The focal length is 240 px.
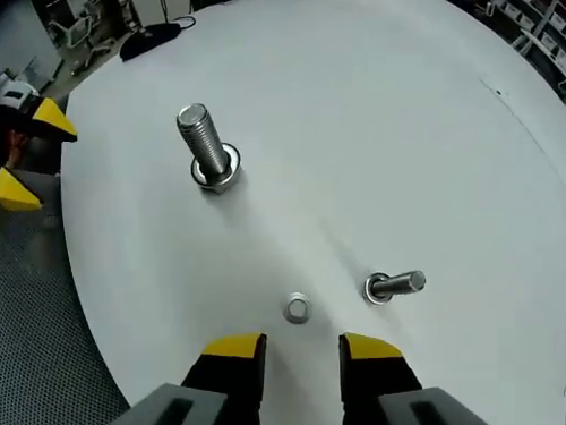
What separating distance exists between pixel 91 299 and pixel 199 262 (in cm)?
11.5

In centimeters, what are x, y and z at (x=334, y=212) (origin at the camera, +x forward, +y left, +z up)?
(16.3, -3.6, 0.0)

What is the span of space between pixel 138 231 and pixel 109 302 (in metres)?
0.064

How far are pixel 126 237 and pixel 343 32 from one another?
1.204 feet

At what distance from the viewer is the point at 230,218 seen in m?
0.165

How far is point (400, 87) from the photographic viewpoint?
21.5cm

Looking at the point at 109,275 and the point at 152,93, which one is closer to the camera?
the point at 109,275

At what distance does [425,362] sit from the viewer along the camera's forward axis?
0.121 metres

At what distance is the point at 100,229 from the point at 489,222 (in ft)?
1.150

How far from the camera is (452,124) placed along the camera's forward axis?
19.7 centimetres

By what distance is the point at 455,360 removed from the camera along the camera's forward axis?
0.385ft

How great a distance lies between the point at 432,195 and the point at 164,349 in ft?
0.773

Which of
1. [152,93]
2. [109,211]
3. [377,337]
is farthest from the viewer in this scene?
[152,93]

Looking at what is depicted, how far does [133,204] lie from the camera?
0.174 metres

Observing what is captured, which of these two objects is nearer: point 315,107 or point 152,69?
point 315,107

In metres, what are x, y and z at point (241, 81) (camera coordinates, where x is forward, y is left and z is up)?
(0.221, 0.044, 0.139)

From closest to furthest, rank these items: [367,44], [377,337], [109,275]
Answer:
[377,337], [109,275], [367,44]

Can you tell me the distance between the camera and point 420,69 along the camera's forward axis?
233 millimetres

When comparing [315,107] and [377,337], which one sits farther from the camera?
[315,107]

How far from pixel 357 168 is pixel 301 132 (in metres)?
0.055

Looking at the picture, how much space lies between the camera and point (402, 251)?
0.497ft

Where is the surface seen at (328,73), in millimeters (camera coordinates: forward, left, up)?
(223, -48, 151)

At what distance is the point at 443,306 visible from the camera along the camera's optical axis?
134 millimetres
